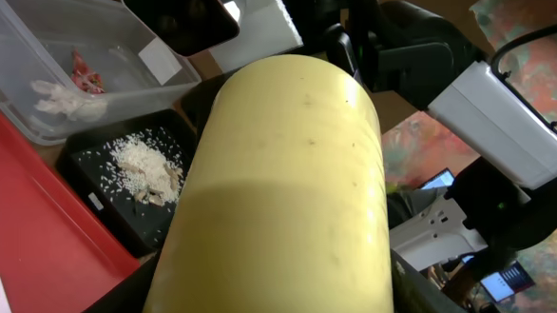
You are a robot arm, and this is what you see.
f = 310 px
Give me the difference in range between point 81,250 and point 547,178, the first being farther. (Unit: cm)
4.8 centimeters
Give me the difference in range between point 172,29 and point 341,284, the first being farther. (Unit: cm)
8.9 centimeters
Give me the difference in range between point 122,141 and point 289,227, the first being farther. (Unit: cm)
42.6 centimeters
